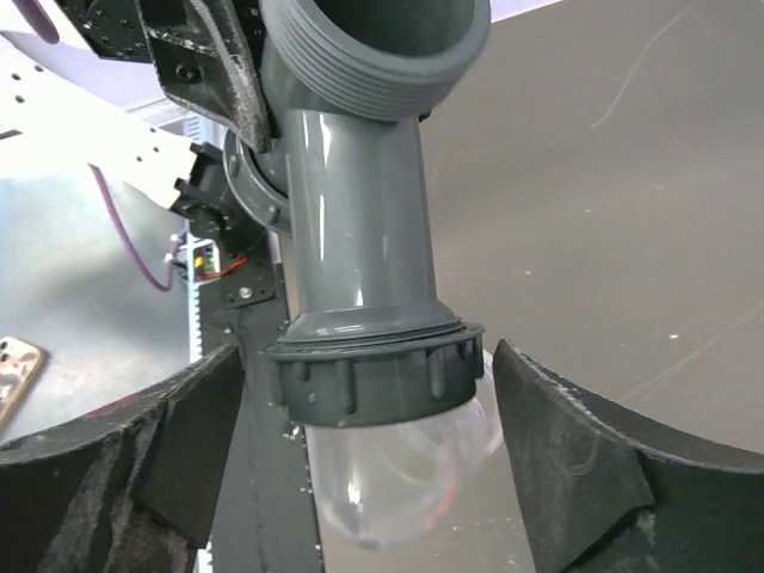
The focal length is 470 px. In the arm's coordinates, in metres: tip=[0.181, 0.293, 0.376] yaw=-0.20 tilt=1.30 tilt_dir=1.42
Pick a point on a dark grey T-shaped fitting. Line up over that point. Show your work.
Dark grey T-shaped fitting: pixel (375, 352)
Going straight down, the gripper lands at: (370, 353)
Error right in the picture: about 0.007 m
Error up in the picture: about -0.012 m
Picture right, in the arm's axes = (cos(yaw), sin(yaw)) = (cos(-0.20), sin(-0.20)) = (0.980, -0.199)
Picture up, in the arm's axes = (-sin(yaw), cos(yaw)) = (0.199, 0.980)
Move = error right * picture right + error up * picture up = 0.007 * (0.980, -0.199) + (-0.012) * (0.199, 0.980) = (0.004, -0.013) m
Target = tip + move = (0.181, 0.293) + (0.004, -0.013) = (0.185, 0.280) m
Length of the move = sqrt(0.004^2 + (-0.013)^2) = 0.014 m
Lined up before moving (within 0.02 m)? 0.014 < 0.02, so yes
